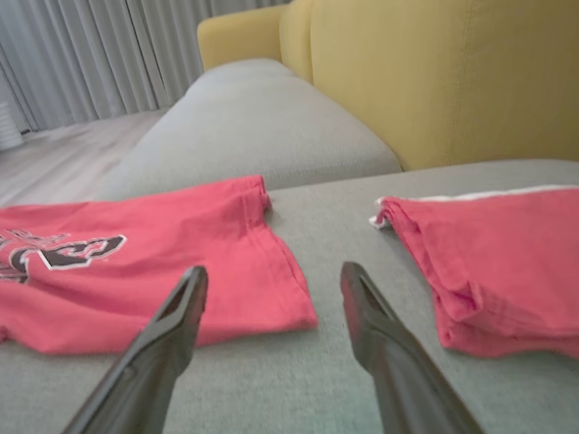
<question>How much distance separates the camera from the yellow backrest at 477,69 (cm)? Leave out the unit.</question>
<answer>46.3</answer>
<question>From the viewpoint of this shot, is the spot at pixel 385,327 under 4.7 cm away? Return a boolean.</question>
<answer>False</answer>
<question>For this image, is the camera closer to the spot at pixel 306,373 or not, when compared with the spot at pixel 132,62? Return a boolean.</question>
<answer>True</answer>
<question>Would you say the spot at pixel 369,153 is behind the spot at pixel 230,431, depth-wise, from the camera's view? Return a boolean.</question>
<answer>True</answer>
